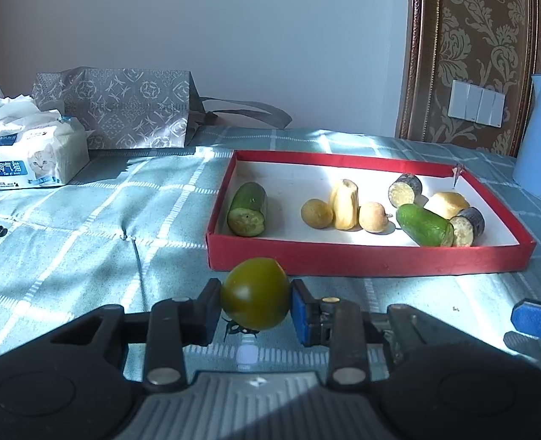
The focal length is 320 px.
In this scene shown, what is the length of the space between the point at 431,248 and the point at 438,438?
0.208 meters

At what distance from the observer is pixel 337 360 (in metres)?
0.069

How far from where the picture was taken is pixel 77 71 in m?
0.405

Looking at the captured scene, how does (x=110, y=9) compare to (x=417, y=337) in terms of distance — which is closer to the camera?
(x=417, y=337)

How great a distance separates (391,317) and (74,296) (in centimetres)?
21.7

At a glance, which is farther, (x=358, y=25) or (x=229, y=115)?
(x=358, y=25)

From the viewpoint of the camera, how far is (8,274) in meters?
0.205

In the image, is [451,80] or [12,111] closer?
[12,111]

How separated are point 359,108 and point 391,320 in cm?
71.1

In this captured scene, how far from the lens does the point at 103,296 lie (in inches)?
8.11

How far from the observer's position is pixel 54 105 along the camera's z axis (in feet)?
1.190

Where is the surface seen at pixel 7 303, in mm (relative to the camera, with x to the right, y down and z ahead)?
(-207, 69, 179)

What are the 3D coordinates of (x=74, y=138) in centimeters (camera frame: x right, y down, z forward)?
(-26.6, -10.9, 36.0)

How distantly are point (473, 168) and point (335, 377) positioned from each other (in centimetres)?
57.3

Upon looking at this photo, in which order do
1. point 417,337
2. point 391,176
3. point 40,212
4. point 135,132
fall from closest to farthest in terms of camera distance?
point 417,337
point 40,212
point 391,176
point 135,132

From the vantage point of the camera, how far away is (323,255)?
23.0cm

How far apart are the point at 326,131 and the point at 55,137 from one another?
1.502ft

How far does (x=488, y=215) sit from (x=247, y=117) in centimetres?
43.6

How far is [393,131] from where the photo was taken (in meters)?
0.669

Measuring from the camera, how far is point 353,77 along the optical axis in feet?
2.208

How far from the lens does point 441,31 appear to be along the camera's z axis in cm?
53.2

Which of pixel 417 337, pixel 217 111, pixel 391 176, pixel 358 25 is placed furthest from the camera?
pixel 358 25

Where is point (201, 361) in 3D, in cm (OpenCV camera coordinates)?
(-4.0, 8.4, 17.2)
